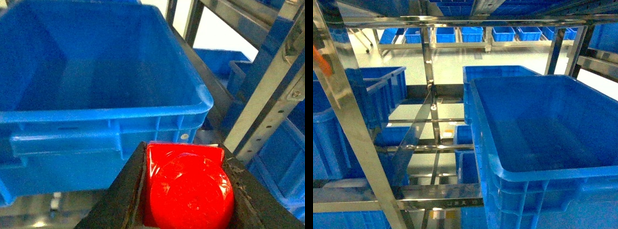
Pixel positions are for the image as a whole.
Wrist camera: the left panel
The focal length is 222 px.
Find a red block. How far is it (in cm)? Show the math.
Pixel: (186, 187)
Opposite edges: (146, 185), (231, 188)
Size in pixels = sqrt((231 - 146)^2 + (188 - 185)^2) = 85 px
Real size: about 2.8 cm
Distance from the camera = focal length * real size / size in pixels = 222 * 2.8 / 85 = 7.3 cm
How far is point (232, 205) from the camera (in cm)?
7.0
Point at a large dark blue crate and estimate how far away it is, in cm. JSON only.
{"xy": [88, 75], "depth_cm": 58.6}
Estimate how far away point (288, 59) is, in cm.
32.9
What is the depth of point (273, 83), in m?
0.36
